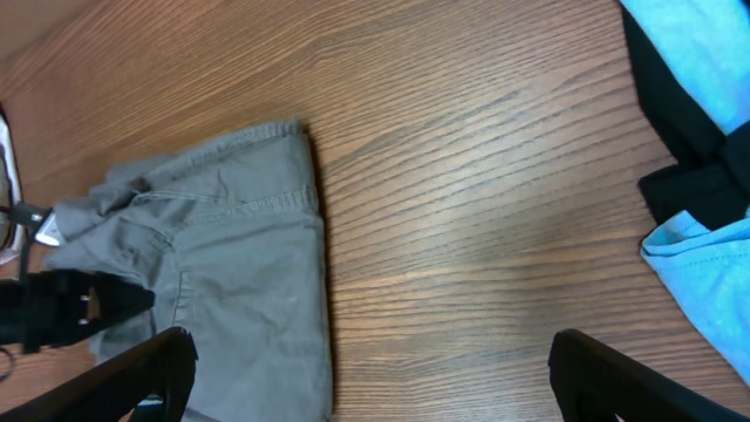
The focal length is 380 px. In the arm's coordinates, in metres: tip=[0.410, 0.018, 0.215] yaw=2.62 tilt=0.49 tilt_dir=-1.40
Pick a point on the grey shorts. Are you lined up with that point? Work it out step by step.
Grey shorts: pixel (199, 223)
Spot straight below the gripper: (463, 238)
Offset right in the image ≈ -0.256 m
Offset up in the image ≈ 0.004 m
Image right, in the arm's axes = (cos(yaw), sin(yaw)) = (cos(2.62), sin(2.62)) = (-0.867, 0.498)
Image up, in the arm's axes = (-sin(yaw), cos(yaw)) = (-0.498, -0.867)
Move = offset right · image right + offset up · image up = -0.256 · (-0.867, 0.498) + 0.004 · (-0.498, -0.867) = (0.220, -0.131) m
Target = tip + move = (0.410, 0.018) + (0.220, -0.131) = (0.630, -0.113) m
Distance to move = √(0.220² + (-0.131)²) = 0.256 m
Lined up (within 0.02 m)? 0.256 ≥ 0.02, so no
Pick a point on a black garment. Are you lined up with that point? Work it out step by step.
Black garment: pixel (701, 186)
Spot straight below the gripper: (463, 238)
Offset right in the image ≈ 0.143 m
Offset up in the image ≈ 0.043 m
Image right, in the arm's axes = (cos(yaw), sin(yaw)) = (cos(2.62), sin(2.62)) = (-0.867, 0.498)
Image up, in the arm's axes = (-sin(yaw), cos(yaw)) = (-0.498, -0.867)
Move = offset right · image right + offset up · image up = 0.143 · (-0.867, 0.498) + 0.043 · (-0.498, -0.867) = (-0.145, 0.034) m
Target = tip + move = (0.410, 0.018) + (-0.145, 0.034) = (0.265, 0.052) m
Distance to move = √((-0.145)² + 0.034²) = 0.149 m
Lined up (within 0.02 m)? 0.149 ≥ 0.02, so no
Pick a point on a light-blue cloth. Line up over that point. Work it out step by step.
Light-blue cloth: pixel (696, 29)
Spot straight below the gripper: (463, 238)
Offset right in the image ≈ 0.144 m
Offset up in the image ≈ 0.141 m
Image right, in the arm's axes = (cos(yaw), sin(yaw)) = (cos(2.62), sin(2.62)) = (-0.867, 0.498)
Image up, in the arm's axes = (-sin(yaw), cos(yaw)) = (-0.498, -0.867)
Move = offset right · image right + offset up · image up = 0.144 · (-0.867, 0.498) + 0.141 · (-0.498, -0.867) = (-0.195, -0.051) m
Target = tip + move = (0.410, 0.018) + (-0.195, -0.051) = (0.215, -0.033) m
Distance to move = √((-0.195)² + (-0.051)²) = 0.202 m
Lined up already (within 0.02 m)? 0.202 ≥ 0.02, so no
